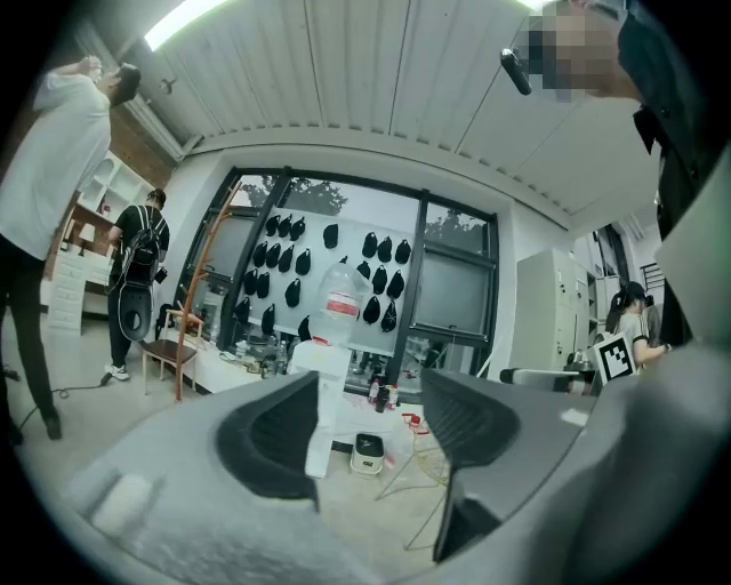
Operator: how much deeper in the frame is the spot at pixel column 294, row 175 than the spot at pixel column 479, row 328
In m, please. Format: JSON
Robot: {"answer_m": 0.24}
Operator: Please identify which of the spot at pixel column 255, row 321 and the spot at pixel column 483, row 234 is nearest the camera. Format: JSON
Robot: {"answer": "spot at pixel column 255, row 321"}
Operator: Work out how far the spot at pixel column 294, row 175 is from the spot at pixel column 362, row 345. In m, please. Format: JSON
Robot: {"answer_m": 2.10}
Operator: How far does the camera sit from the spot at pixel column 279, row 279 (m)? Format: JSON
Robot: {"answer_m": 1.58}
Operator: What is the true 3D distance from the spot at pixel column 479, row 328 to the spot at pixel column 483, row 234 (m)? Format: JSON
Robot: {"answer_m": 1.12}
